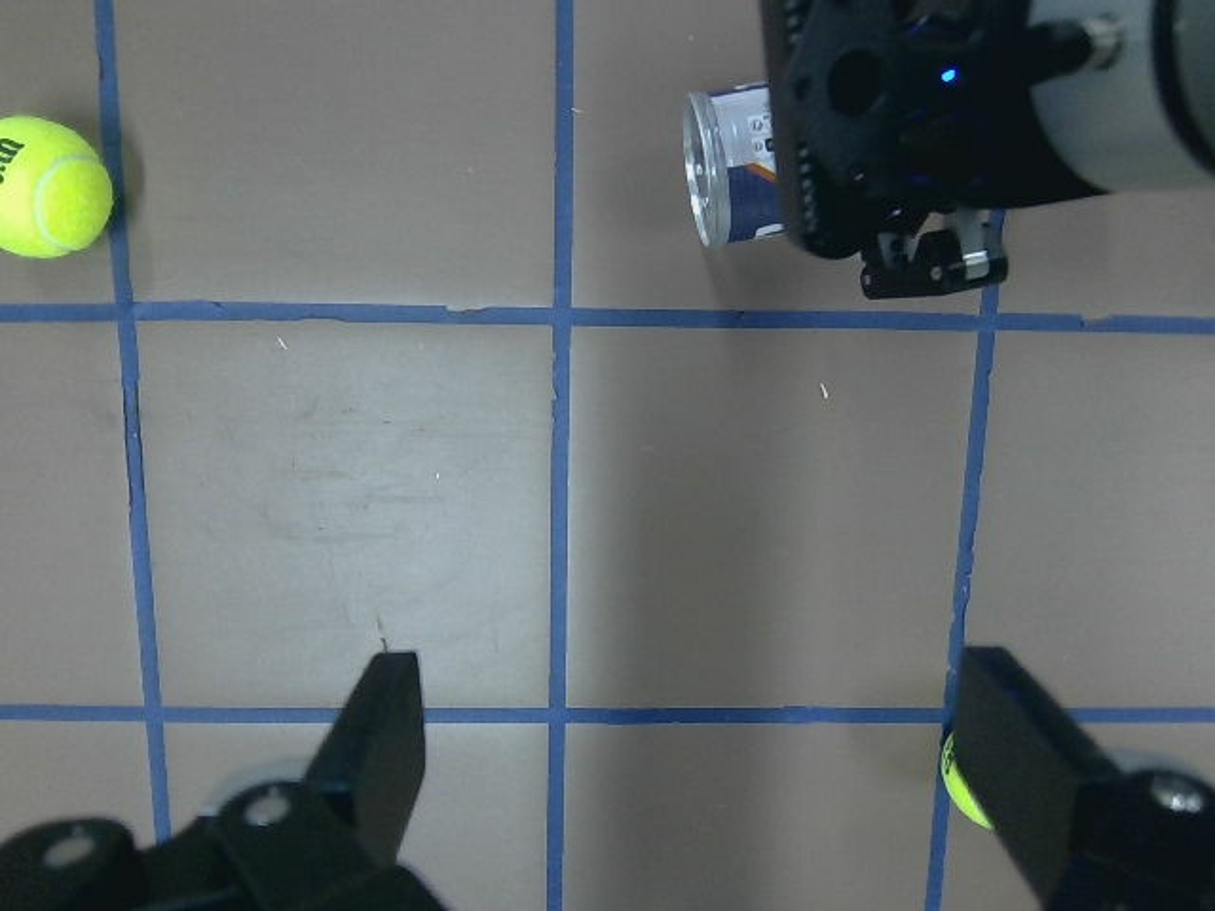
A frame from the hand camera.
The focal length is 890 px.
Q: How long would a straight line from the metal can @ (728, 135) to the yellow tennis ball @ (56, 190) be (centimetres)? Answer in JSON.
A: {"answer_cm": 32}
